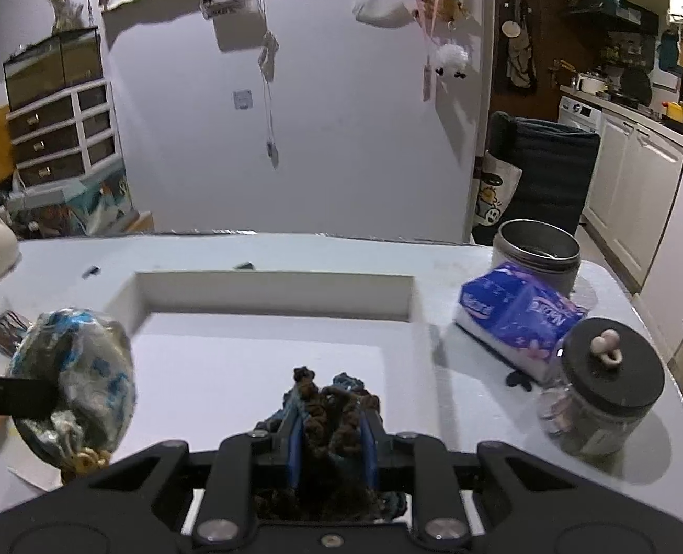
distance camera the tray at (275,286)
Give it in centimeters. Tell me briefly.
Approximately 41.3 centimetres.
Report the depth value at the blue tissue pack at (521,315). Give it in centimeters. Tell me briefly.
Maybe 33.7 centimetres.
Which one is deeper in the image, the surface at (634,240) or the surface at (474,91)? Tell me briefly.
The surface at (634,240), I'd say.
